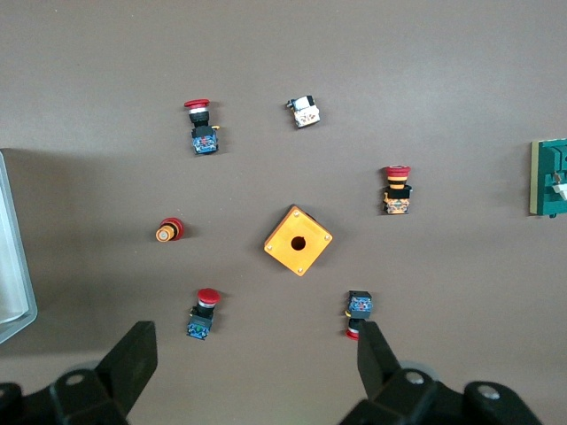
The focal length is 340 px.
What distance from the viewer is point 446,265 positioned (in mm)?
592

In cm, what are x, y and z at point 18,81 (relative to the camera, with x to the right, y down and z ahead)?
(-40.4, -20.3, 51.4)

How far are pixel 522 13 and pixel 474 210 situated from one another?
309 mm

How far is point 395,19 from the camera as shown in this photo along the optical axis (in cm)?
51.9

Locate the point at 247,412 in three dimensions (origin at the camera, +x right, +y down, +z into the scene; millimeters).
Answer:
(-71, 361, 628)

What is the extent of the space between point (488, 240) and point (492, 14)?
1.177ft

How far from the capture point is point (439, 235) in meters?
0.583

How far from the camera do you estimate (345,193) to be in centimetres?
56.3

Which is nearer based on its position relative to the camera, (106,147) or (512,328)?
(106,147)

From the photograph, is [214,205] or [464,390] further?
[214,205]

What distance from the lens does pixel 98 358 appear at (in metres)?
0.598

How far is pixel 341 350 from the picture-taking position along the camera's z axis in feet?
2.012

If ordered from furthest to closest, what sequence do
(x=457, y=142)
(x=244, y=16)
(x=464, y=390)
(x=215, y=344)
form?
(x=215, y=344)
(x=457, y=142)
(x=244, y=16)
(x=464, y=390)

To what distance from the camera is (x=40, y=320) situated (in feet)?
1.909

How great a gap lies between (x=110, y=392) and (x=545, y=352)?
771 millimetres

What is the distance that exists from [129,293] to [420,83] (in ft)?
1.925

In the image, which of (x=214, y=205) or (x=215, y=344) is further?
(x=215, y=344)

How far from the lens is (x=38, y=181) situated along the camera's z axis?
54.1cm

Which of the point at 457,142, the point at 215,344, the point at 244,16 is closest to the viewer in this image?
the point at 244,16

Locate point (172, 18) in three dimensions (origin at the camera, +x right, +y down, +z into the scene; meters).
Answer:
(-0.169, -0.295, 0.506)

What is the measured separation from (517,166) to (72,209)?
2.411 feet

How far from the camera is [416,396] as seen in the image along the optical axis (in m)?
0.097

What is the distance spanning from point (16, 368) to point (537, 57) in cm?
101.0
